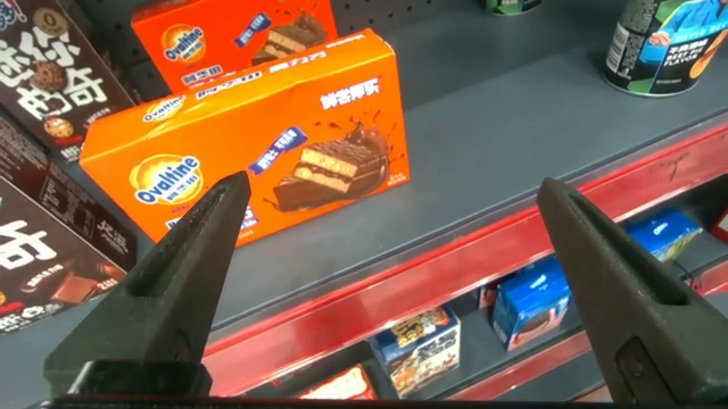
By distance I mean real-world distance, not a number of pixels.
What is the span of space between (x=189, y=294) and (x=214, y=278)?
1.5cm

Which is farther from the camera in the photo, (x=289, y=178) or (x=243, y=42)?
(x=243, y=42)

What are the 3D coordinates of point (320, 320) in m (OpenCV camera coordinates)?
(-0.028, 0.071, 0.236)

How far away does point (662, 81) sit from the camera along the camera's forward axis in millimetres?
289

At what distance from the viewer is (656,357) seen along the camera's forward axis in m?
0.072

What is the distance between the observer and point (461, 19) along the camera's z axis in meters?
0.436

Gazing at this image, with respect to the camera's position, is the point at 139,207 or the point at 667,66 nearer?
the point at 139,207

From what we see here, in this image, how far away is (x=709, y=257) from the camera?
637 mm

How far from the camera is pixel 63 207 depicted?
0.218m

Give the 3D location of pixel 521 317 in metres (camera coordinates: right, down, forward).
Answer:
(0.218, 0.151, 0.515)

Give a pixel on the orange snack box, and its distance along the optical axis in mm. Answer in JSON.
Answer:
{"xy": [245, 135], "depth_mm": 209}

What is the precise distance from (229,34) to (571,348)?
0.660 metres

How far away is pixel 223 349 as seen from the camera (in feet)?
0.740

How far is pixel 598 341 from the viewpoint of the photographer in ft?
0.302

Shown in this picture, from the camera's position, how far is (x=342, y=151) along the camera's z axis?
0.788 ft

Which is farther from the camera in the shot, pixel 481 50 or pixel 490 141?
pixel 481 50

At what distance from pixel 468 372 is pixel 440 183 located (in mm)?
430

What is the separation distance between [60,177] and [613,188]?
0.365 metres
